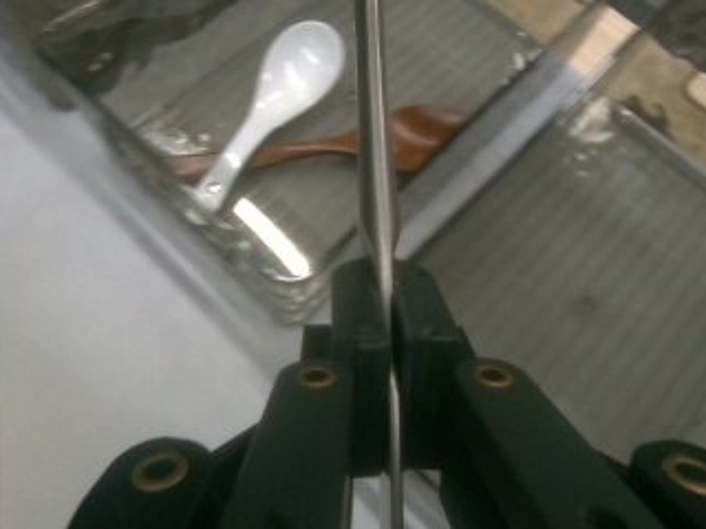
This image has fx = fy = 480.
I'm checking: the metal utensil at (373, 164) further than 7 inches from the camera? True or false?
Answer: false
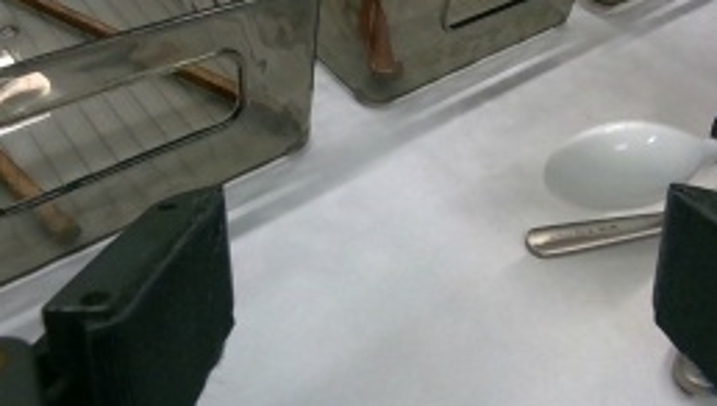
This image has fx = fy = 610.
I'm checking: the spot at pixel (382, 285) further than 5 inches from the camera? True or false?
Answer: true
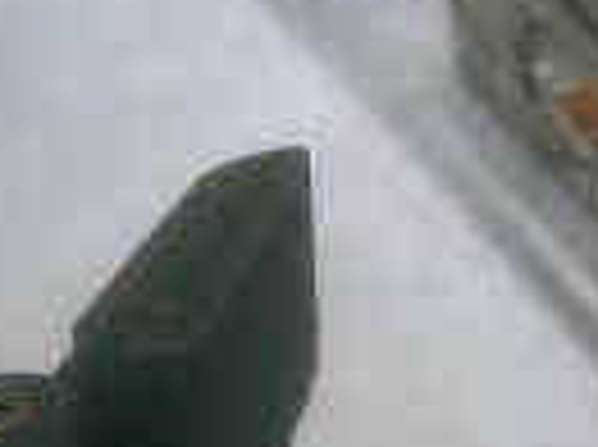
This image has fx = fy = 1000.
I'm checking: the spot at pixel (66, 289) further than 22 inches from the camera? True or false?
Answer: false
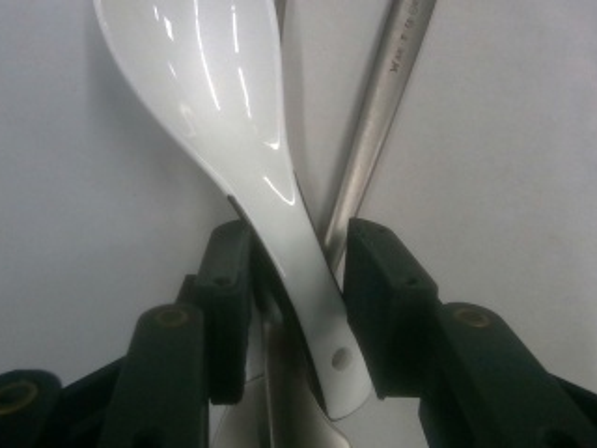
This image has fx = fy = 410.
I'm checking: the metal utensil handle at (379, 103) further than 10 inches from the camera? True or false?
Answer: false
